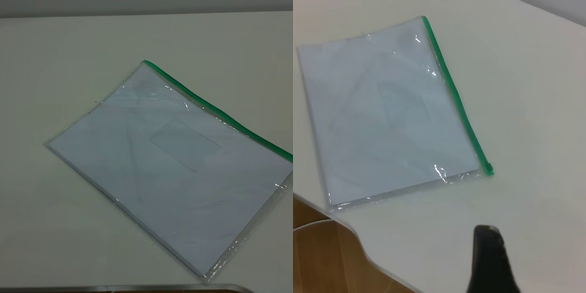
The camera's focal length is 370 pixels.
For the spot at pixel x=330, y=63 versus the spot at pixel x=515, y=279, closer to the camera is the spot at pixel x=515, y=279.
The camera sees the bag at x=384, y=116 at a depth of 56 cm.
The camera sees the zipper at x=489, y=168 at a depth of 54 cm.
The bag at x=384, y=116 lies at a distance from the zipper at x=489, y=168 of about 18 cm.
The depth of the spot at pixel x=375, y=101 is 58 cm.
Along the camera's viewing axis, the spot at pixel x=481, y=159 is 54 cm out.
